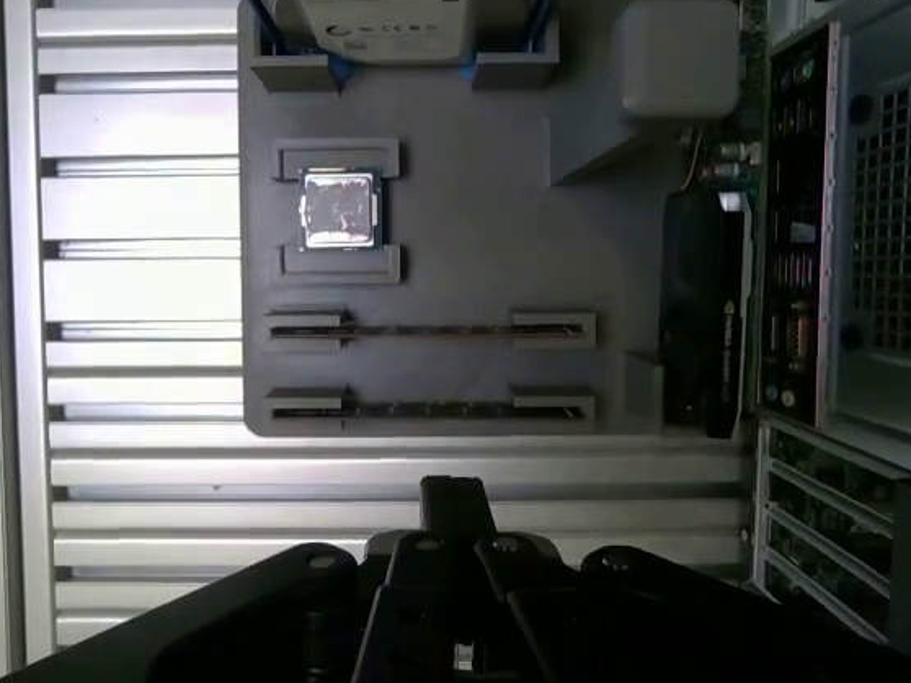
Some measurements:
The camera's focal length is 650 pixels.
### How wide does the square silver processor at (338, 205) measure in cm? Just the number.
3.5

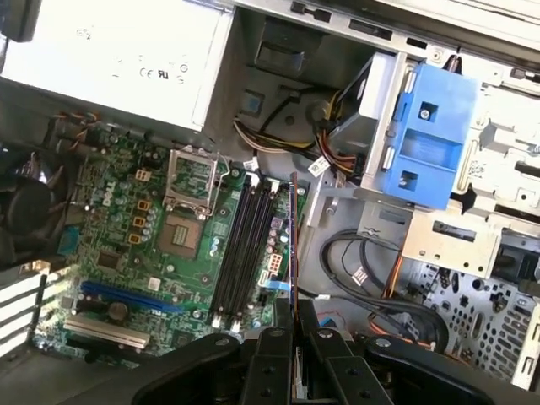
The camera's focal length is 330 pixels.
### How wide does the blue drive bracket at (434, 114) measure in cm? Just the number.
4.4

